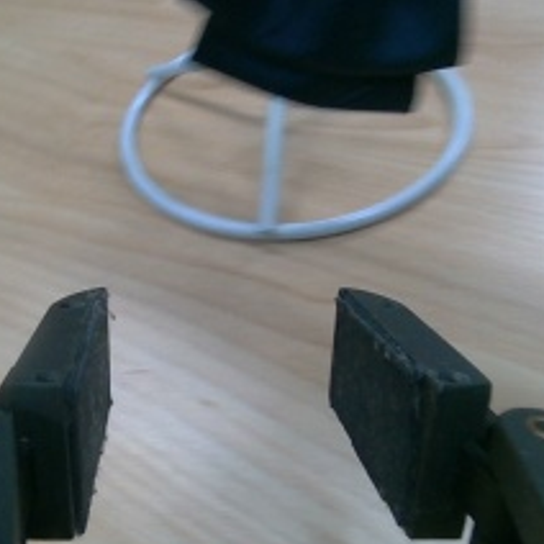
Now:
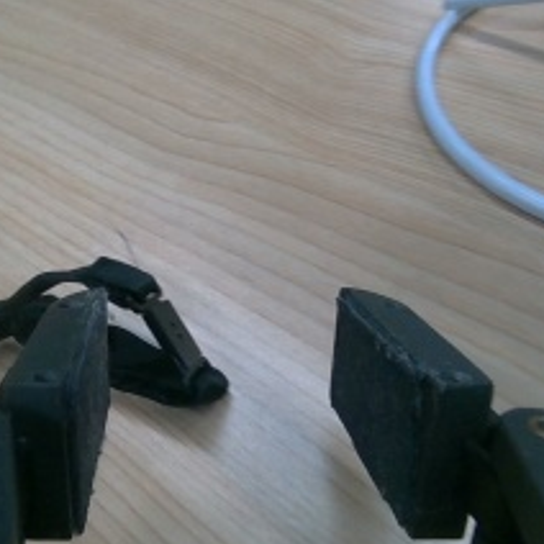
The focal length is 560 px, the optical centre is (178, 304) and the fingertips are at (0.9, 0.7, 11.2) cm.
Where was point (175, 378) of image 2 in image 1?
out of view
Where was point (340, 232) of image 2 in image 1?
[57, 252]
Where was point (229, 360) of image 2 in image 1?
out of view
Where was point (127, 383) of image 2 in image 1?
out of view
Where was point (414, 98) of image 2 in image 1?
[117, 147]
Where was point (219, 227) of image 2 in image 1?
out of view
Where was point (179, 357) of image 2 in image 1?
out of view
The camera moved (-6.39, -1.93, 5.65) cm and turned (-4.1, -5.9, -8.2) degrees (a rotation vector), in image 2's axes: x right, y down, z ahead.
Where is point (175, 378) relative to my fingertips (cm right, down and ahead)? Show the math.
In image 1: out of view, so can't triangulate
Depth by eye ≈ 12.4 cm
Right of the camera = (x − centre x) × depth ÷ focal length = (175 − 178) × 12.4 ÷ 560 = -0.1 cm
Down from the camera = (y − centre y) × depth ÷ focal length = (378 − 304) × 12.4 ÷ 560 = 1.6 cm
From the fingertips = (right, down, depth) − fingertips = (-0.1, 1.6, 12.4) − (0.9, 0.7, 11.2) = (-1.0, 0.9, 1.2) cm
Between the fingers? maybe
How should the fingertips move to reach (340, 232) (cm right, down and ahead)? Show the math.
In image 1: (57, 252)
Lens distortion: small
Without the rotation = (57, 252) rotated by (4.1, 5.9, 8.2) degrees = (127, 200)
Disparity in x = 127 − 340 = -213 px
Pixels from centre = 127 − 178 = -51 px
Depth = (focal length × move right − pixels from centre × move ahead) ÷ disparity = (560 × (-6.39) − (-51) × 5.65) ÷ (-213) = (-3578.4 − (-288.15)) ÷ (-213) = -3290.25 ÷ (-213) = 15.4 cm
Right of the camera = (x − centre x) × depth ÷ focal length = (340 − 178) × 15.4 ÷ 560 = 4.5 cm
Down from the camera = (y − centre y) × depth ÷ focal length = (232 − 304) × 15.4 ÷ 560 = -2.0 cm
From the fingertips = (right, down, depth) − fingertips = (4.5, -2.0, 15.4) − (0.9, 0.7, 11.2) = (3.6, -2.7, 4.2) cm
Between the fingers? no
